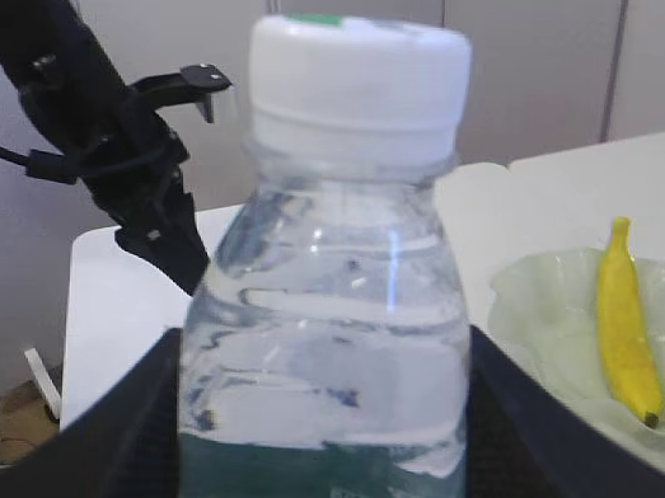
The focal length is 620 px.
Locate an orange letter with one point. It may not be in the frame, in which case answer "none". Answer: none
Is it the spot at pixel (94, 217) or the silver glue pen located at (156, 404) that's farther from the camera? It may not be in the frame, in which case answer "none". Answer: none
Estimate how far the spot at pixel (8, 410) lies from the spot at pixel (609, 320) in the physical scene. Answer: 140.1cm
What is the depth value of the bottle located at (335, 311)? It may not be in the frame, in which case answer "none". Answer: 9.3cm
